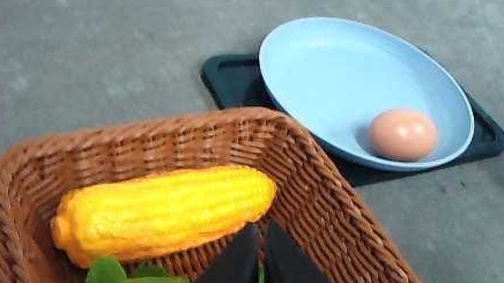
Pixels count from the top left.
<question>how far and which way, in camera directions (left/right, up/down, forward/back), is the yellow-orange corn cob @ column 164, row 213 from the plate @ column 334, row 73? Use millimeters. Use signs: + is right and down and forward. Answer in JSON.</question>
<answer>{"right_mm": -123, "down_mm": 92, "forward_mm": -238}</answer>
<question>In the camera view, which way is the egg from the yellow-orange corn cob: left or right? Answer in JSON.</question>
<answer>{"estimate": "right"}</answer>
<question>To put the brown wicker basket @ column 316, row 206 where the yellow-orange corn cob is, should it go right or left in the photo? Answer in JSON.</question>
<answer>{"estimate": "left"}</answer>
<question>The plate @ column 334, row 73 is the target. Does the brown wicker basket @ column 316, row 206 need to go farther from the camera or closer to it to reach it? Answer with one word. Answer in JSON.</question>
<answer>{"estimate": "farther"}</answer>
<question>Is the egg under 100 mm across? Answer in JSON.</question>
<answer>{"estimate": true}</answer>
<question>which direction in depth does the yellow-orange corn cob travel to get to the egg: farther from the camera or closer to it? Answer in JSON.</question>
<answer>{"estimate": "farther"}</answer>
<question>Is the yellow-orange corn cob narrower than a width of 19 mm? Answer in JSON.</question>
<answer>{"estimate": false}</answer>
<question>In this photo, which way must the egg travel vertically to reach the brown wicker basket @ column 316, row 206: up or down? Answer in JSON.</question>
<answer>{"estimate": "down"}</answer>
